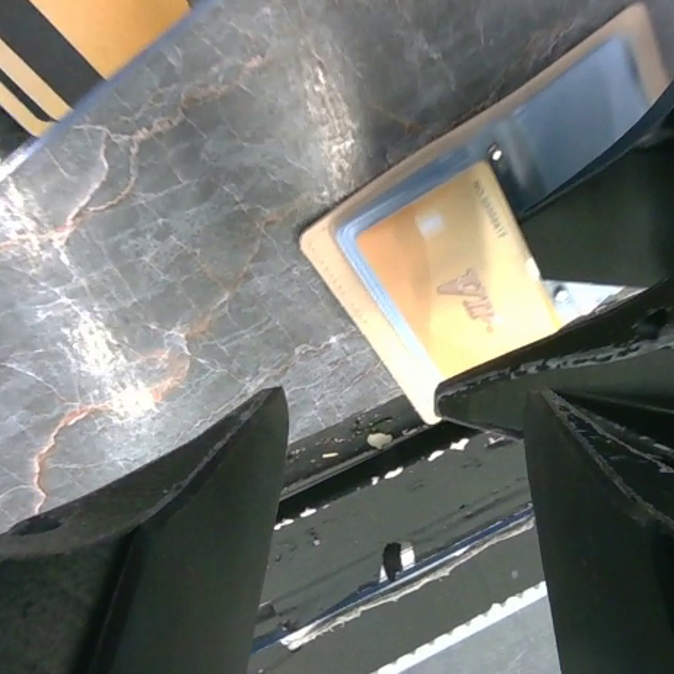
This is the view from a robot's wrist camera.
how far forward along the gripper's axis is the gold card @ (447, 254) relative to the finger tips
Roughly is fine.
4 in

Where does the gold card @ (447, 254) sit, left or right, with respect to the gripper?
right

